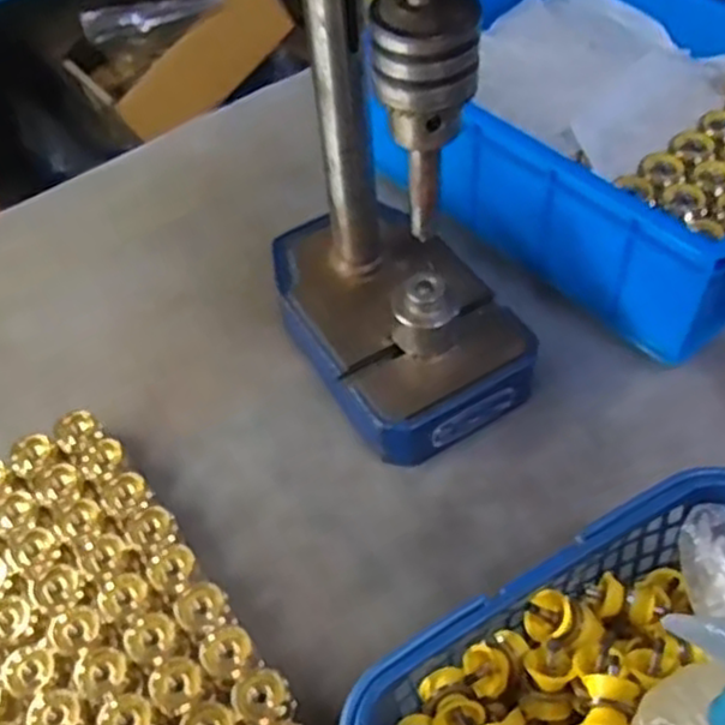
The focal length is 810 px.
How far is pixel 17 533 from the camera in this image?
0.491 m

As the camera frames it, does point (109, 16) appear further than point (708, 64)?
Yes

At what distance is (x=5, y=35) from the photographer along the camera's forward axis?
1.321 m

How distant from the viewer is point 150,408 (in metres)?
0.574

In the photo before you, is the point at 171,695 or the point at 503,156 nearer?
the point at 171,695

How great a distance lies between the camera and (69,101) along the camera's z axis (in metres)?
1.438

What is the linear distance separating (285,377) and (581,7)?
40.8cm

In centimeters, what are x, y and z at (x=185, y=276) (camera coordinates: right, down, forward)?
(-13.8, -6.3, 64.1)

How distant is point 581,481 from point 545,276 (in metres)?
0.172

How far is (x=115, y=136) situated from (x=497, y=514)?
1.234 metres

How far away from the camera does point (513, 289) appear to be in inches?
24.09

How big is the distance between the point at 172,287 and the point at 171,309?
2.0 cm

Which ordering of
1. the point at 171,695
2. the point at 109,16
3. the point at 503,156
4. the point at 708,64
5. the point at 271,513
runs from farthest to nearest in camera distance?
the point at 109,16
the point at 708,64
the point at 503,156
the point at 271,513
the point at 171,695

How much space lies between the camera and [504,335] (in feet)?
1.779

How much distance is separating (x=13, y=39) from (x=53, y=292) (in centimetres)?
88.6

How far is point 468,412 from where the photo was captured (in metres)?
0.528

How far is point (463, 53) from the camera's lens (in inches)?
14.87

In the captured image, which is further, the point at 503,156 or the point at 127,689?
the point at 503,156

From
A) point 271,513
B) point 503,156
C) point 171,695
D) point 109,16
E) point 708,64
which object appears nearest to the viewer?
point 171,695

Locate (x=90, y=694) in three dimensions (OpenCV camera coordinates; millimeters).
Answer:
(-151, 185, 428)

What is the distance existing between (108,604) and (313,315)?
0.230 m

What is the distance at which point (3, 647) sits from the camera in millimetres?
448

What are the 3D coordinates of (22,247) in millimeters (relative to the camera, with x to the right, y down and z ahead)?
(-273, -88, 664)
